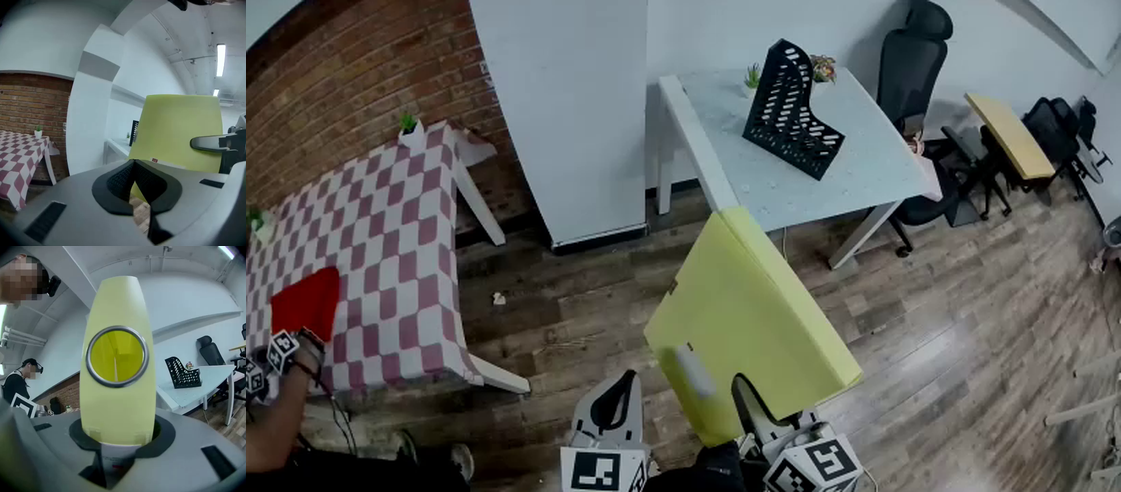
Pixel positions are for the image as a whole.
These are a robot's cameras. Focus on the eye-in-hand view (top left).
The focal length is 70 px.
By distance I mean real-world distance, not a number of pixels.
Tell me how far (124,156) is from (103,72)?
891 millimetres

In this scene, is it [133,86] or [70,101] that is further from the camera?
[133,86]

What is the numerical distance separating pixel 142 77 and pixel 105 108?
0.866 metres

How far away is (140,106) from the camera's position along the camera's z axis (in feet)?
4.584

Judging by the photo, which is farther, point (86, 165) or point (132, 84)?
point (132, 84)

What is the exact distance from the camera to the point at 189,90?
2789mm

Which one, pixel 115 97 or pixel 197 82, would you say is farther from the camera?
pixel 197 82

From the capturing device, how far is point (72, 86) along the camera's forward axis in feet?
2.275

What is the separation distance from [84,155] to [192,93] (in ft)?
17.208

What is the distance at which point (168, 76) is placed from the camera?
1.662 m

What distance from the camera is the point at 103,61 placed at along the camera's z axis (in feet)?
2.010

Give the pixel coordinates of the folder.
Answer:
[183, 129]

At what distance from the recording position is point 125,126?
1248 millimetres

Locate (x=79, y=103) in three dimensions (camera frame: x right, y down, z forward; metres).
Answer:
(-0.443, -0.197, 0.687)

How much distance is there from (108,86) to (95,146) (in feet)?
2.334

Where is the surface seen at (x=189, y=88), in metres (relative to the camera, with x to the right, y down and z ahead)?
(3.313, -1.808, 2.630)

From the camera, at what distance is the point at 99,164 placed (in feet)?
2.859

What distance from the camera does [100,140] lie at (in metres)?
0.855
